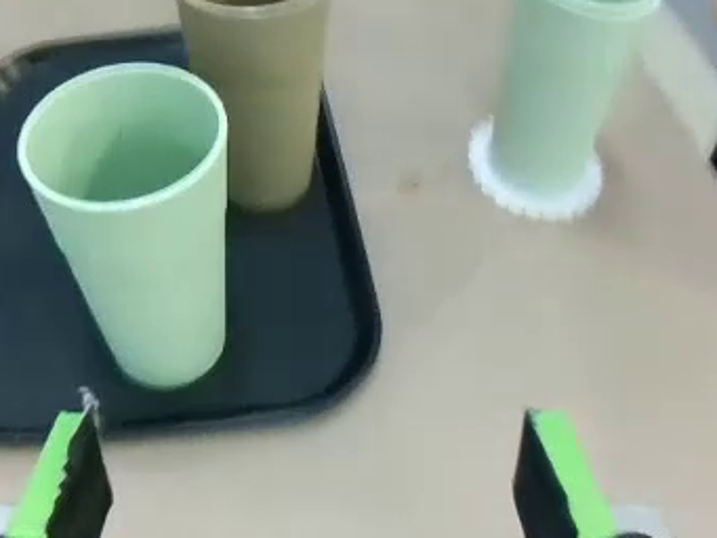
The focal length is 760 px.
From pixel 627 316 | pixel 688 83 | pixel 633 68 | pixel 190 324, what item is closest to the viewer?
pixel 190 324

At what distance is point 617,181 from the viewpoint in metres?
0.53

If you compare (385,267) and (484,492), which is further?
(385,267)

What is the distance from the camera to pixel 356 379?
15.97 inches

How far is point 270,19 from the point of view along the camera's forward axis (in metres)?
0.36

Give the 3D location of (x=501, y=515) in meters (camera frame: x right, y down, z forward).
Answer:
(0.075, 0.128, 0.378)

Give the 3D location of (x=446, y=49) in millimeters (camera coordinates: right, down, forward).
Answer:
(74, -177, 602)

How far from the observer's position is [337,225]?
1.561ft

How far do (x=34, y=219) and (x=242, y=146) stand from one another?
156mm

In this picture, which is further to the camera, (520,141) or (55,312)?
(520,141)

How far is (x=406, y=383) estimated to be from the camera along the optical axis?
0.42 m

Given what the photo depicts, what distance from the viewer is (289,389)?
0.41m

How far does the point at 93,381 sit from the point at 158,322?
3.38 inches

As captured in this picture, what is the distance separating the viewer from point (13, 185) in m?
0.49

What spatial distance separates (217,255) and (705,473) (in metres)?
0.29

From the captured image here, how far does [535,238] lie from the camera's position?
1.605 feet

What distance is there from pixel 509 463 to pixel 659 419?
0.10 m

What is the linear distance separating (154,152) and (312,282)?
0.14 m

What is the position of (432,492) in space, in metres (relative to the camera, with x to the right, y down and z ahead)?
(0.039, 0.116, 0.384)

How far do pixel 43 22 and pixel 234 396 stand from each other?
0.40 metres

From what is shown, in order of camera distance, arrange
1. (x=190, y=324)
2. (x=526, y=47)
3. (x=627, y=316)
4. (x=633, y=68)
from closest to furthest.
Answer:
(x=190, y=324), (x=526, y=47), (x=627, y=316), (x=633, y=68)

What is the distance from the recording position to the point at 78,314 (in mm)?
430
